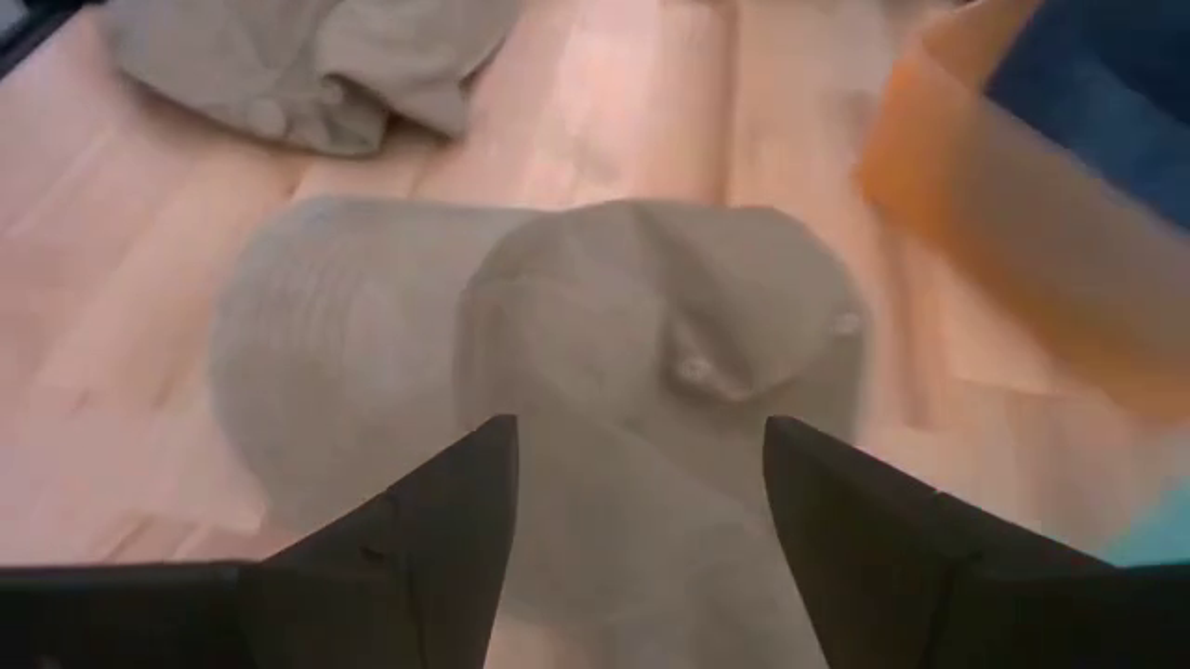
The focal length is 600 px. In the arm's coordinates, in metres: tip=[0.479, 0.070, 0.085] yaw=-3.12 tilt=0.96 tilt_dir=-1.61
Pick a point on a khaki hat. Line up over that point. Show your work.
Khaki hat: pixel (633, 316)
Where the gripper would land: (602, 554)
Offset right in the picture ≈ 0.006 m
Offset up in the picture ≈ 0.065 m
Picture right, in the arm's axes = (cos(yaw), sin(yaw)) = (cos(-3.12), sin(-3.12)) = (-1.000, -0.022)
Picture up, in the arm's axes = (-sin(yaw), cos(yaw)) = (0.022, -1.000)
Move = offset right * picture right + offset up * picture up = 0.006 * (-1.000, -0.022) + 0.065 * (0.022, -1.000) = (-0.005, -0.065) m
Target = tip + move = (0.479, 0.070) + (-0.005, -0.065) = (0.474, 0.005) m
Length of the move = sqrt((-0.005)^2 + (-0.065)^2) = 0.065 m
Lined up before moving (within 0.02 m)? 0.065 >= 0.02, so no
